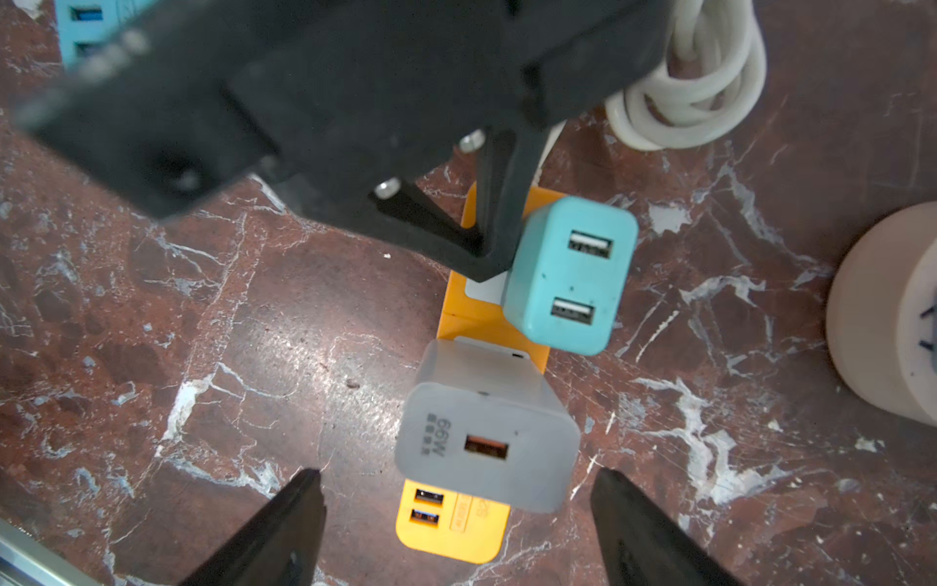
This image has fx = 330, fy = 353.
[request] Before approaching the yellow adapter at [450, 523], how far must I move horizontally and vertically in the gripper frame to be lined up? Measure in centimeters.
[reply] 0.4 centimeters left / 6.4 centimeters down
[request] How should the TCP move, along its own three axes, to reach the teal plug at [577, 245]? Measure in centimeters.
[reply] 3.3 centimeters right / 5.8 centimeters up / 2.6 centimeters forward
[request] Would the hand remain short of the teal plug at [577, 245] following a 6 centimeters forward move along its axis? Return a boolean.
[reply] false
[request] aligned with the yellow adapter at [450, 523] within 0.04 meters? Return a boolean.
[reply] false
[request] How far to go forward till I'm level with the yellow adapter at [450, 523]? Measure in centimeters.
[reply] 2.7 centimeters
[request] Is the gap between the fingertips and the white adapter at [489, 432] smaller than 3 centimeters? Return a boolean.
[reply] true
